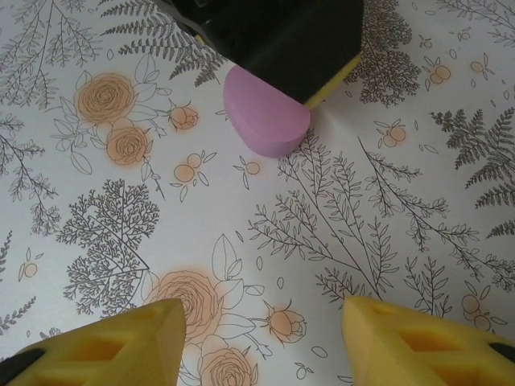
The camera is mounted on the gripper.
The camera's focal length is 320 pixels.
Q1. Is the floral cloth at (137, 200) positioned to the left or right of the gripper in this frame?
[A] left
[B] right
A1. [A]

Q2. Is the floral cloth beyond where the jaws end up after a 4 cm advance along their pointing direction?
[A] No
[B] Yes
A2. [B]

